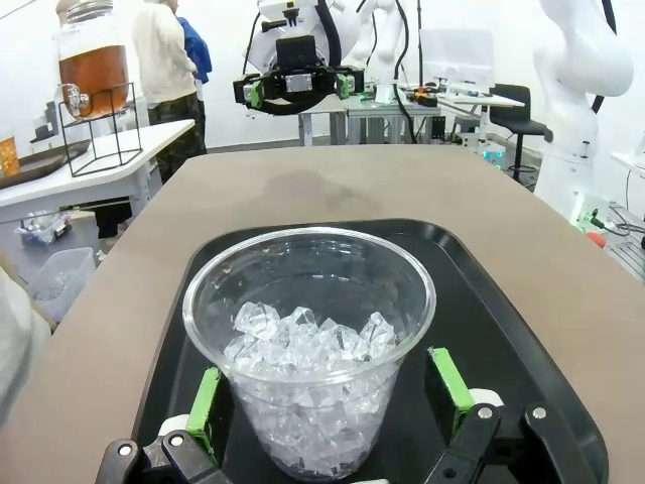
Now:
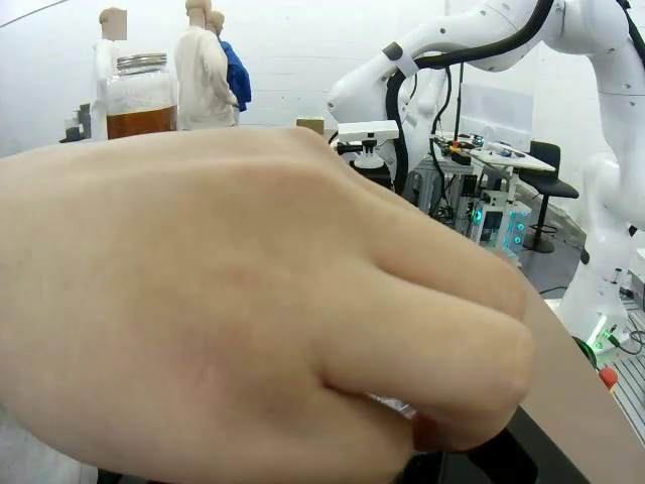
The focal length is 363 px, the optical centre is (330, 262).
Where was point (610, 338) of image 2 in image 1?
[592, 221]
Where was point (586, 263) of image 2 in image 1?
[550, 141]
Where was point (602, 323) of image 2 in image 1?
[580, 203]
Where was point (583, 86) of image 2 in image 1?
[545, 26]
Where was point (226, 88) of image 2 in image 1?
[183, 55]
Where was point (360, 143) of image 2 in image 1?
[283, 17]
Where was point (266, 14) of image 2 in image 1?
out of view
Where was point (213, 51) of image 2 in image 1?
[168, 22]
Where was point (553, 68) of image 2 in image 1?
[514, 12]
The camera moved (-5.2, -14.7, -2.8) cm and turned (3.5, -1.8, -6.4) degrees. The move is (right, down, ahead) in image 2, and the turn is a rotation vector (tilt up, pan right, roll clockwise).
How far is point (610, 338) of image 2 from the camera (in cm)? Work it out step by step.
In image 1: (592, 221)
Lens distortion: too large to triangulate
Estimated depth ≈ 59.3 cm
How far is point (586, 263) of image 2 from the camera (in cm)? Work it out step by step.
In image 1: (550, 141)
Lens distortion: too large to triangulate
Estimated depth ≈ 61.1 cm
